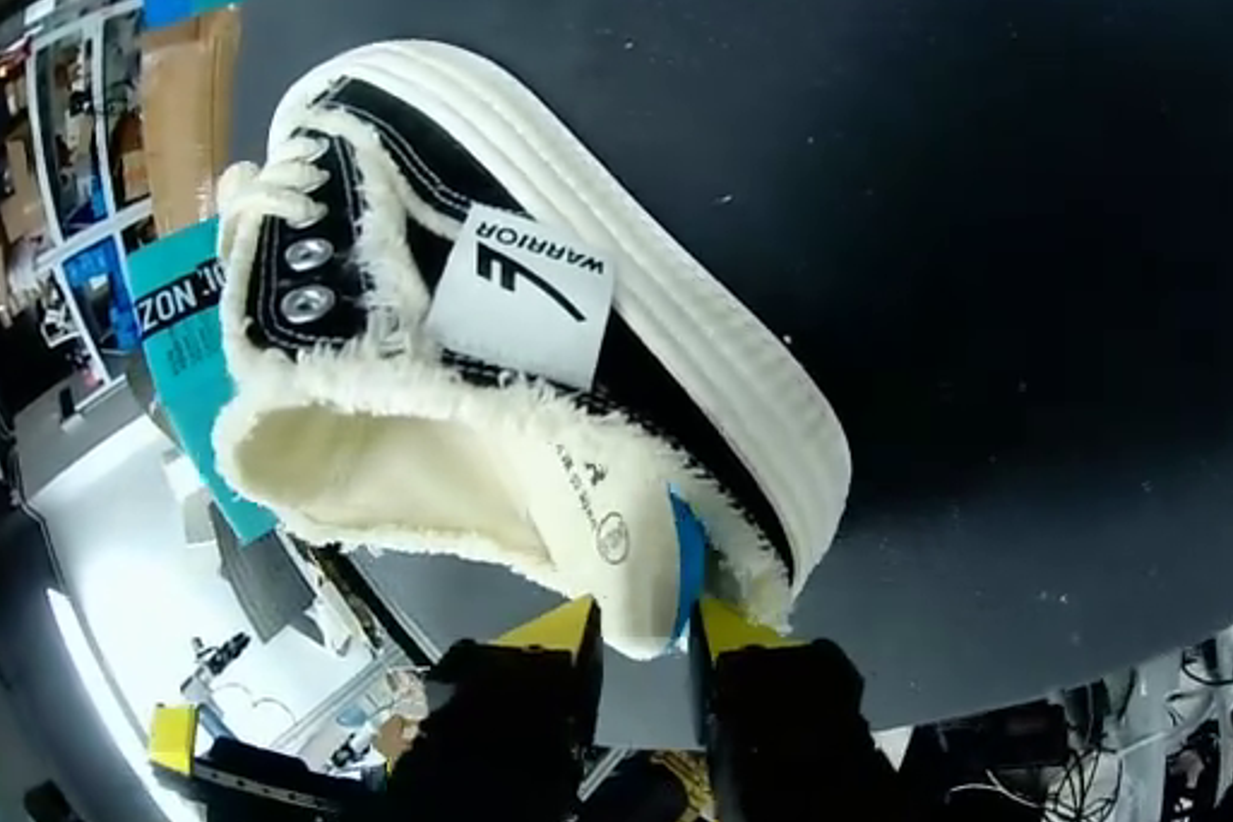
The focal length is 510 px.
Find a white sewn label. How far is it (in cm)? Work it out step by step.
Location: (525, 294)
Edges: (443, 271), (607, 320)
Size in pixels = sqrt((607 - 443)^2 + (320 - 271)^2) = 171 px
Real size: about 3.5 cm
Distance = focal length * real size / size in pixels = 510 * 3.5 / 171 = 10.4 cm
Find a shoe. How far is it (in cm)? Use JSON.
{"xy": [407, 126], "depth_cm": 11.3}
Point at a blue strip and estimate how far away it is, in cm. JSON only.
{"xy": [691, 534], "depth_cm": 10.1}
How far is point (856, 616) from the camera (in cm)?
15.0
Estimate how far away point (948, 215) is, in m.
0.087
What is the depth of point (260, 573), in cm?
233.8
